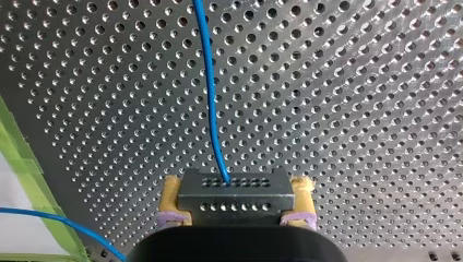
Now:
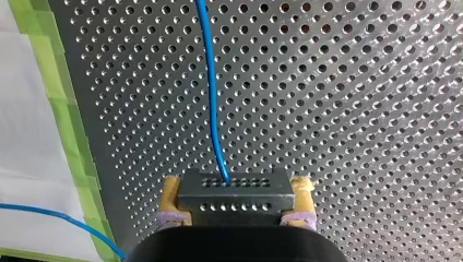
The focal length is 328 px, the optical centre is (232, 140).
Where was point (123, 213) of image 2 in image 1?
[76, 197]
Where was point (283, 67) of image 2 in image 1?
out of view
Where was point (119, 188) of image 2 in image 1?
[64, 169]
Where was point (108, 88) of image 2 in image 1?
[19, 48]
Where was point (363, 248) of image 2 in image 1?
[345, 204]
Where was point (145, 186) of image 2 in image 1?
[93, 163]
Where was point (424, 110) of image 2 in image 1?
[399, 27]
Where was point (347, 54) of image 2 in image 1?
out of view
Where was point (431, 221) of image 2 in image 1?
[419, 163]
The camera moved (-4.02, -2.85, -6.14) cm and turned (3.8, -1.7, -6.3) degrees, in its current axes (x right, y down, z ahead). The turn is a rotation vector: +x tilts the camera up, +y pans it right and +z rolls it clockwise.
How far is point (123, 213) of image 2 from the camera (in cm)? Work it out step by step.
Same point in image 1: (76, 197)
Lens distortion: small
Corrected for the turn = (76, 197) rotated by (-3.8, 1.7, 6.3) degrees = (80, 202)
Disparity in x = 80 - 123 = -43 px
Pixels from centre = 80 - 232 = -152 px
Depth = (focal length · move right - pixels from centre · move ahead) / disparity = (328 · (-4.02) - (-152) · (-6.14)) / (-43) = (-1318.56 - 933.28) / (-43) = -2251.84 / (-43) = 52.4 cm
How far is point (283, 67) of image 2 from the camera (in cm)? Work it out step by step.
Same point in image 1: out of view, so can't triangulate
Estimated depth ≈ 34.3 cm
